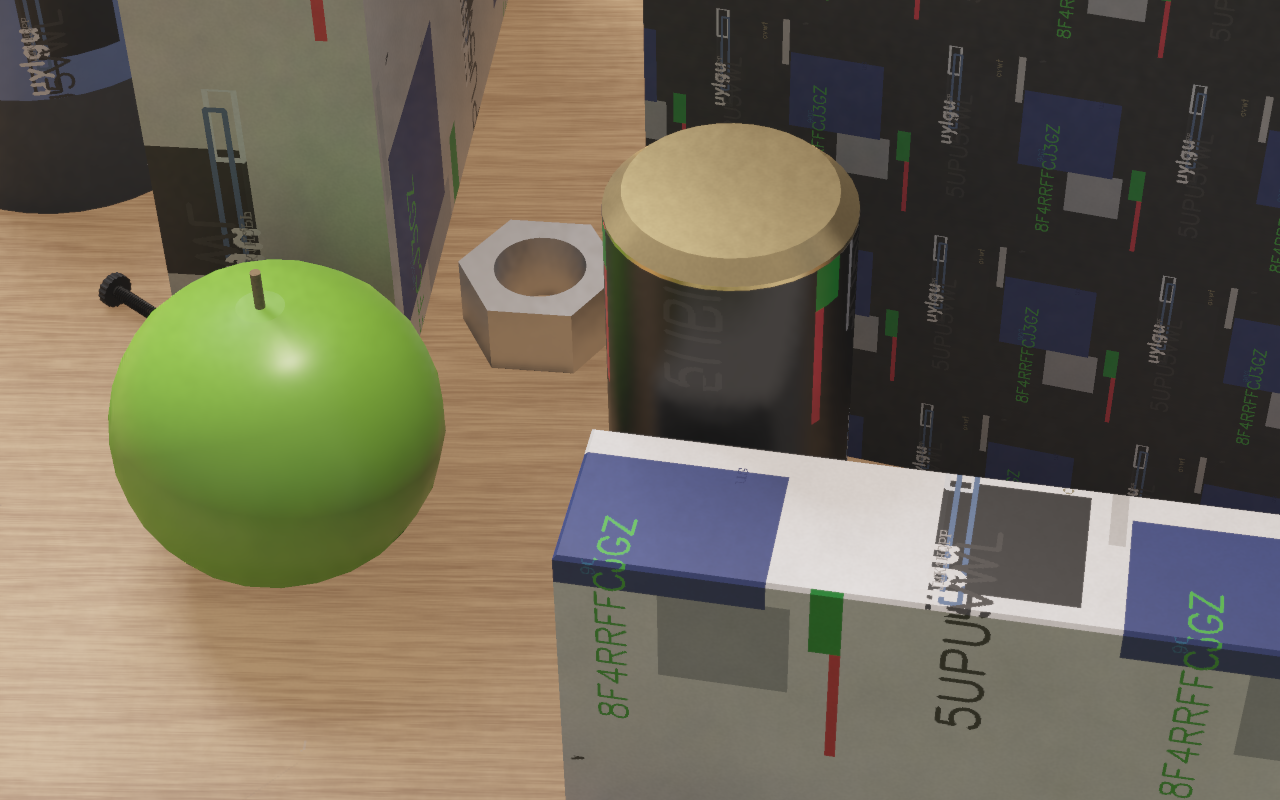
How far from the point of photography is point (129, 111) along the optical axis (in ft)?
2.37

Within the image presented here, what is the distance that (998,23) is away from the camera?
0.55 m

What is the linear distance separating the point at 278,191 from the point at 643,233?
0.15 meters

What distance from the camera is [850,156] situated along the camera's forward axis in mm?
590

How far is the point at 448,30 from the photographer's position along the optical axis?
2.317 ft

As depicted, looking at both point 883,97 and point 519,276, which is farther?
point 519,276

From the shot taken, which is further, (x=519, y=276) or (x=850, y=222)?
(x=519, y=276)

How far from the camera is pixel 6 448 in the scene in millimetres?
662

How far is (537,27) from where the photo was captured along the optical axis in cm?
80.1

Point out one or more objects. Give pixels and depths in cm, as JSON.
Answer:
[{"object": "nut", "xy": [527, 274], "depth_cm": 69.8}]

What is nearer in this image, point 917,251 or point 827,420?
point 827,420

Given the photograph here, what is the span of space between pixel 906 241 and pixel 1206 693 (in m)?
0.15

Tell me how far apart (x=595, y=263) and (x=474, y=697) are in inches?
5.46

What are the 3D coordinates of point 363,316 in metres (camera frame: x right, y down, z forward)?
(-0.064, -0.019, 0.594)

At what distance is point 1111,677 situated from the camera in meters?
0.50

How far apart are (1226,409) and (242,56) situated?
248 mm

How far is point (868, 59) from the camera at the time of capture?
0.57 meters

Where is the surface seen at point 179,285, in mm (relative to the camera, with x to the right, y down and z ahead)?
(-119, -30, 657)
